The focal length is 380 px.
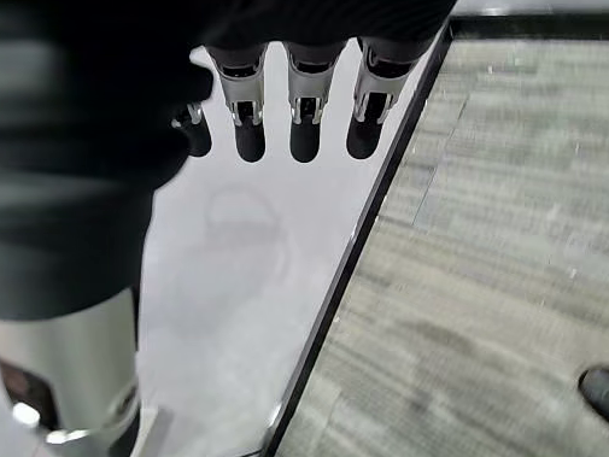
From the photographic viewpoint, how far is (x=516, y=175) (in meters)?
0.66

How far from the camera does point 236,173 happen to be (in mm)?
434

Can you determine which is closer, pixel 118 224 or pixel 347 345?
pixel 118 224

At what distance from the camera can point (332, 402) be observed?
68.0 centimetres

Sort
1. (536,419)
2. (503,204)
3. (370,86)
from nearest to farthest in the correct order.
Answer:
(370,86), (536,419), (503,204)

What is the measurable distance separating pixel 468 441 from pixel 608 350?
223 mm

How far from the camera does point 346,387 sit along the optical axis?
676 millimetres

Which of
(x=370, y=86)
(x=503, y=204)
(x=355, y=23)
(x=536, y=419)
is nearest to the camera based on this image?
(x=355, y=23)

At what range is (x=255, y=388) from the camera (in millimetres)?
593

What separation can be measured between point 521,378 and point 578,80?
19.07 inches

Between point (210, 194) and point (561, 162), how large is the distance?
556 millimetres

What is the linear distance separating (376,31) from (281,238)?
0.44 metres

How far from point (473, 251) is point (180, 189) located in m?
0.49

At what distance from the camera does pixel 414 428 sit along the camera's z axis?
0.61m

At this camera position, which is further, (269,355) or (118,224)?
(269,355)

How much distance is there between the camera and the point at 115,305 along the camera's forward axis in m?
0.07

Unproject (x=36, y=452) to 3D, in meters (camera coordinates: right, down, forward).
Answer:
(-0.254, 0.213, 0.337)

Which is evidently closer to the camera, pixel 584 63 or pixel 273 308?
pixel 273 308

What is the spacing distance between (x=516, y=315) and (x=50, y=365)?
64.8cm

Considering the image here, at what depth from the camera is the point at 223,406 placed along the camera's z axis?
54.1 cm

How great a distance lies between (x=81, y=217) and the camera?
0.06 metres

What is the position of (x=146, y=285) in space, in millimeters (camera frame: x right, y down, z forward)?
(-165, 59, 381)

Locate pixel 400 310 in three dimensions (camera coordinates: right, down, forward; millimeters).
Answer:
(166, 144, 678)
